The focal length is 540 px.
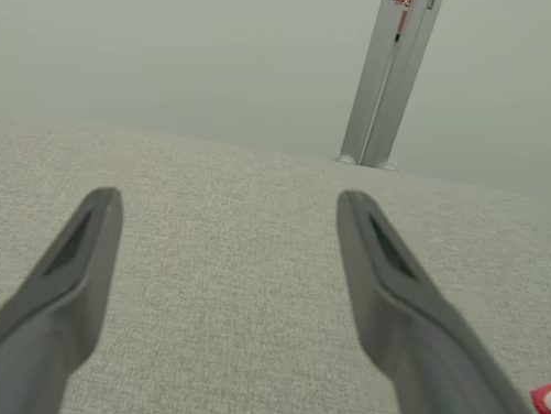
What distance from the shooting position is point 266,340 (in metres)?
0.29

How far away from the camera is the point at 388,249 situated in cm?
9.5

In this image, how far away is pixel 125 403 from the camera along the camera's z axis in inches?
9.42

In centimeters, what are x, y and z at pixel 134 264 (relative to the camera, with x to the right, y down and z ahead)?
(-8.4, 3.5, 31.6)

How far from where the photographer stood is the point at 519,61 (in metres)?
0.76

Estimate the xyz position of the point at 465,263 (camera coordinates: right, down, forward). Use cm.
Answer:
(12.7, 3.8, 38.1)

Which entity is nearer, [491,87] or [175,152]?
[175,152]

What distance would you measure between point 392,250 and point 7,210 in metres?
0.32

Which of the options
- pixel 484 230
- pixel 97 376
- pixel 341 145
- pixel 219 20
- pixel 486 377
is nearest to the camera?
pixel 486 377

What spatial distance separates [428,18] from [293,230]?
48.4 cm

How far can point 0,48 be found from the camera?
743mm

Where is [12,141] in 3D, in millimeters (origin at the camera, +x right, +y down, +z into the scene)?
(-223, -56, 434)

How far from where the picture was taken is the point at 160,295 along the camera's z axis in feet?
0.98

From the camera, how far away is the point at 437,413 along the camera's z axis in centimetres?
7.0

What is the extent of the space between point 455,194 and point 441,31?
346 mm

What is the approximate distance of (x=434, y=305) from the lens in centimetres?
8.2

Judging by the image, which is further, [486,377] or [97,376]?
[97,376]

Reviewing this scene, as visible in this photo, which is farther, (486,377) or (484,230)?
(484,230)

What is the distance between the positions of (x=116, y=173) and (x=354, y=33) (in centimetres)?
45.9

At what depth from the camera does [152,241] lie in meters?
0.34

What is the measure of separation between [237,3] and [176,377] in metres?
0.58

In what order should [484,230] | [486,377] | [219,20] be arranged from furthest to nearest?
[219,20], [484,230], [486,377]

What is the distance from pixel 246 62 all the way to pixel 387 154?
0.843 ft
